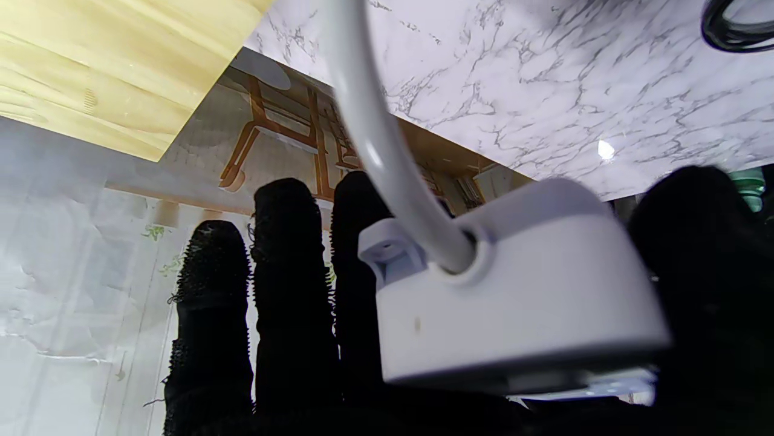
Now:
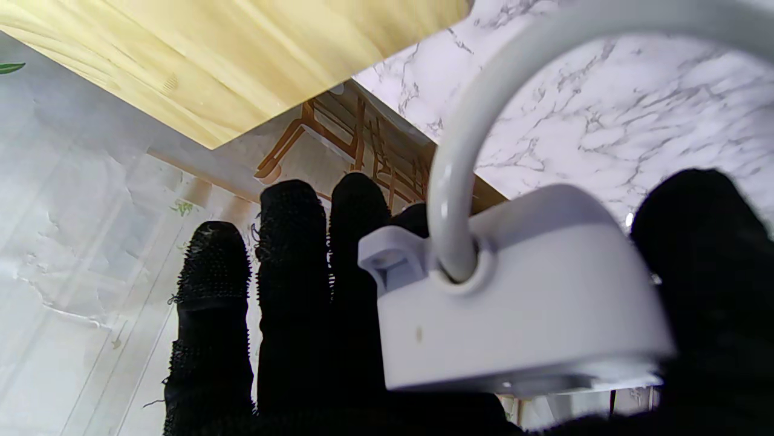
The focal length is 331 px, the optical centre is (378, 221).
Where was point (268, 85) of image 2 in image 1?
[175, 73]
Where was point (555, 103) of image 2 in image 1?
[484, 42]
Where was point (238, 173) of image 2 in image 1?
[202, 187]
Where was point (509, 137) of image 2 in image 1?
[452, 88]
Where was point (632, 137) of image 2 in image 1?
[565, 56]
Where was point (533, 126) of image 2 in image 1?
[471, 70]
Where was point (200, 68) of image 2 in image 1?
[107, 74]
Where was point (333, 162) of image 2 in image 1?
[296, 156]
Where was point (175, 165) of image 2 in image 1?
[136, 193]
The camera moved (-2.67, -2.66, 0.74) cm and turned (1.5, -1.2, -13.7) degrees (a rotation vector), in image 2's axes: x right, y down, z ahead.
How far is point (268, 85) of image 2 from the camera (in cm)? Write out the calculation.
In image 1: (175, 73)
Lens distortion: small
Corrected for the turn = (175, 73) rotated by (-1.5, 1.2, 13.7) degrees = (225, 43)
Disparity in x = 225 − 268 = -43 px
Pixels from centre = 225 − 378 = -153 px
Depth = (focal length × move right − pixels from centre × move ahead) / disparity = (331 × (-2.67) − (-153) × 0.74) / (-43) = (-883.77 − (-113.22)) / (-43) = -770.55 / (-43) = 17.9 cm
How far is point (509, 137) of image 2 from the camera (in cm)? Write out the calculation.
In image 1: (452, 88)
Lens distortion: small
Corrected for the turn = (452, 88) rotated by (-1.5, 1.2, 13.7) degrees = (487, 119)
Disparity in x = 487 − 509 = -22 px
Pixels from centre = 487 − 378 = 109 px
Depth = (focal length × move right − pixels from centre × move ahead) / disparity = (331 × (-2.67) − 109 × 0.74) / (-22) = (-883.77 − 80.66) / (-22) = -964.43 / (-22) = 43.8 cm
